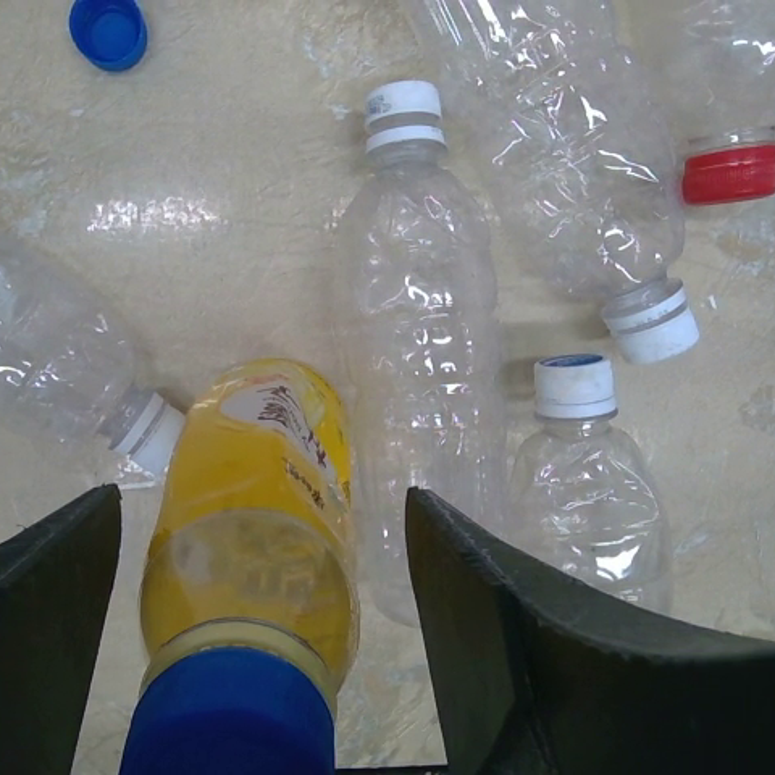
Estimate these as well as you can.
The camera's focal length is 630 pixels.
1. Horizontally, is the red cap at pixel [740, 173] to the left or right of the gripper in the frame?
right
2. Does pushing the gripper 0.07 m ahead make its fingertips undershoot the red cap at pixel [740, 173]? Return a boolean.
True
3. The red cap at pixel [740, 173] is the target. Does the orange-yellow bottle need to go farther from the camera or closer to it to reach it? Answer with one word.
farther
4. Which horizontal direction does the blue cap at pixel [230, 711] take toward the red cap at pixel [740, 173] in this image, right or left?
right
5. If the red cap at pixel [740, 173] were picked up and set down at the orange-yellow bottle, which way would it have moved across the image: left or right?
left
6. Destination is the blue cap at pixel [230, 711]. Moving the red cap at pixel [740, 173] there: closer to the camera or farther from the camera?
closer
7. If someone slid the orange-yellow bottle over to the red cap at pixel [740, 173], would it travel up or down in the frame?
up
